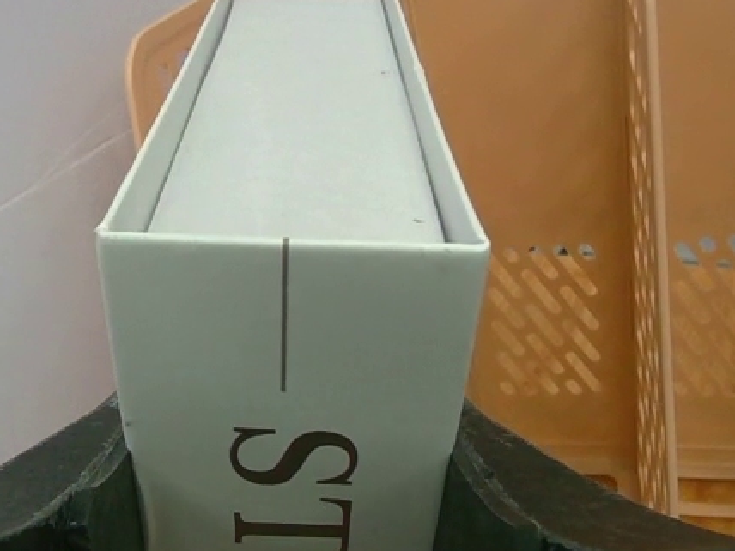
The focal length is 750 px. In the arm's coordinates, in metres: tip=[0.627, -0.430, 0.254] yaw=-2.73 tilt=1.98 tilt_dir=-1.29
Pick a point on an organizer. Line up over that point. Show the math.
Organizer: at (716, 50)
Where the gripper would land: (291, 367)
Error right in the picture ≈ 0.162 m
Error up in the picture ≈ 0.156 m
Picture right, in the arm's axes = (cos(yaw), sin(yaw)) = (cos(-2.73), sin(-2.73)) = (-0.916, -0.400)
Picture up, in the arm's axes = (-sin(yaw), cos(yaw)) = (0.400, -0.916)
Move = error right · picture right + error up · picture up = 0.162 · (-0.916, -0.400) + 0.156 · (0.400, -0.916) = (-0.086, -0.208) m
Target = tip + move = (0.627, -0.430) + (-0.086, -0.208) = (0.541, -0.638) m
Length of the move = √((-0.086)² + (-0.208)²) = 0.225 m
Already lined up (within 0.02 m)? 0.225 ≥ 0.02, so no
